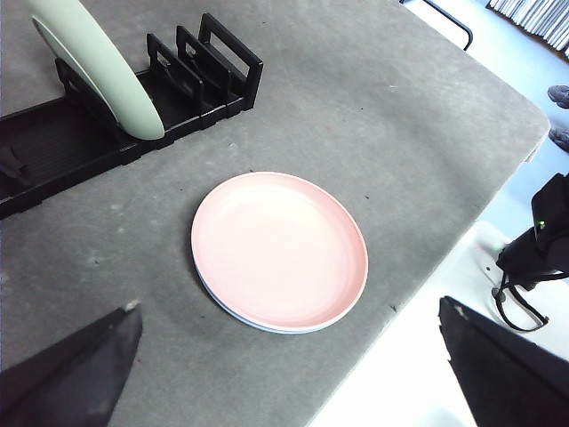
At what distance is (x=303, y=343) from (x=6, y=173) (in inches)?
13.77

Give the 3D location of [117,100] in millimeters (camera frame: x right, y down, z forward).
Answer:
(-163, -106, 381)

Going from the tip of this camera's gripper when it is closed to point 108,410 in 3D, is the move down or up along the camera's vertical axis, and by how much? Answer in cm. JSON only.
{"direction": "down", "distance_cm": 2.1}

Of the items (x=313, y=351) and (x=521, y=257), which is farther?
(x=521, y=257)

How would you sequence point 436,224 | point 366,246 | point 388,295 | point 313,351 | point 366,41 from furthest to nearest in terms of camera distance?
point 366,41 → point 436,224 → point 366,246 → point 388,295 → point 313,351

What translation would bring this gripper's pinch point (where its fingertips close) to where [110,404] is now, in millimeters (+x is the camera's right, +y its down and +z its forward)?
(-48, 20, -17)

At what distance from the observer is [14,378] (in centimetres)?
8.1

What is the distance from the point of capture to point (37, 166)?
17.64 inches

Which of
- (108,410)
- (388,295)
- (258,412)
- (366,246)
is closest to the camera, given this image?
(108,410)

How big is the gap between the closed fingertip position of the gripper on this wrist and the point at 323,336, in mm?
330

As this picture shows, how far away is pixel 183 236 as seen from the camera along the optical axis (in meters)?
0.456

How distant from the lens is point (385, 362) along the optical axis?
0.439 metres

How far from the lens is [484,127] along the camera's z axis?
2.454ft

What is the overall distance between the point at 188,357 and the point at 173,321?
0.038 meters

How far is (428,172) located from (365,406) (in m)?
0.372

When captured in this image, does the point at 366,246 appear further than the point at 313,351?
Yes

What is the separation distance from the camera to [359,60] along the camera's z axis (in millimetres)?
754

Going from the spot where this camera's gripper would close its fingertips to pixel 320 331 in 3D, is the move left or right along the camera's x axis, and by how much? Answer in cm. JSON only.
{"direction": "right", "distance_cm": 3.1}

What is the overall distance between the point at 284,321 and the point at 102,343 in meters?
0.329

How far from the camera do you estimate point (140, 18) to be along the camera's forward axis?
0.649 m

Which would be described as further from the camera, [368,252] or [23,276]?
[368,252]

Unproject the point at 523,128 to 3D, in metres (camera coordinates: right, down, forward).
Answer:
(0.448, -0.165, 0.785)

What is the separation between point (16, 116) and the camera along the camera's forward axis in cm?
46.2

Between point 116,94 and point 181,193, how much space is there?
5.70 inches

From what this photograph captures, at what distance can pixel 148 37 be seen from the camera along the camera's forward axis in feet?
1.690

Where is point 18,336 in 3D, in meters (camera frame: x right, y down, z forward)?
(-0.241, 0.108, 0.356)

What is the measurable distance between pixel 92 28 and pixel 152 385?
0.311 m
